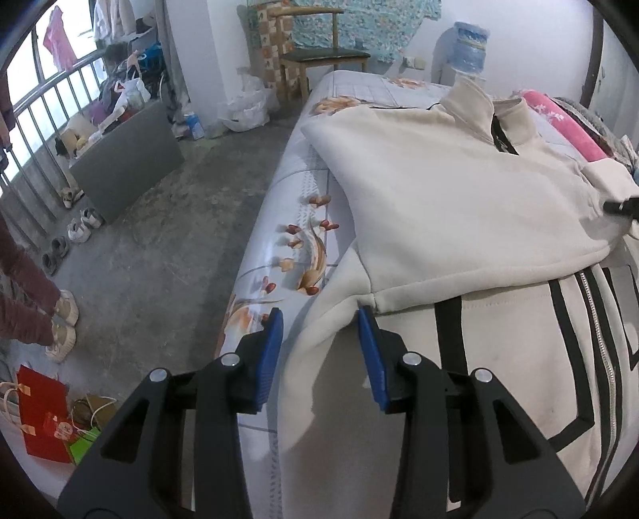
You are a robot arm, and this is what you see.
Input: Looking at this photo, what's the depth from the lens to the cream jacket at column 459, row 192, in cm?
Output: 16.9 centimetres from the camera.
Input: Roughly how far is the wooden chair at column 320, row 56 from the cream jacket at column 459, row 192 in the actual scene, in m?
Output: I get 1.194 metres.
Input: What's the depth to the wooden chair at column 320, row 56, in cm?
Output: About 91.8 centimetres.
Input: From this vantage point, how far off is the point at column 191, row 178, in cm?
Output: Depth: 102.6 centimetres.
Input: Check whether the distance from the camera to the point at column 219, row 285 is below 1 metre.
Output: Yes.
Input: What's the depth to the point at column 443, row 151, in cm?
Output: It's about 20.2 centimetres away.
